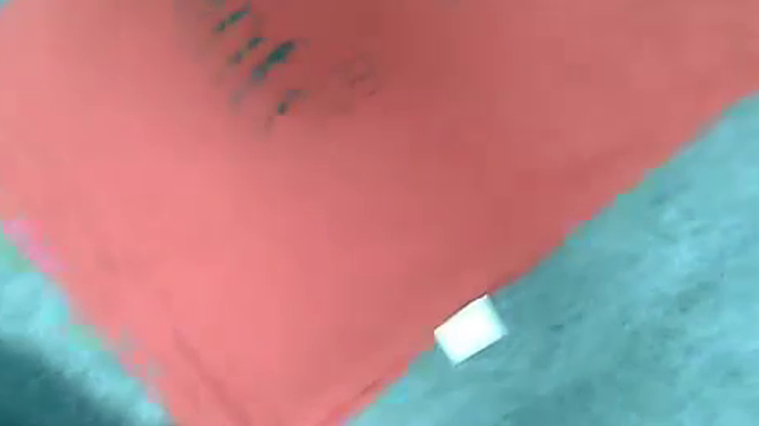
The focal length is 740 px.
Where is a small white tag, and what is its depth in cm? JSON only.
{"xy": [470, 328], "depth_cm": 21.6}
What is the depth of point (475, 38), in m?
0.19
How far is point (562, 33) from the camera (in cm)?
18.6
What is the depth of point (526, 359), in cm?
21.8
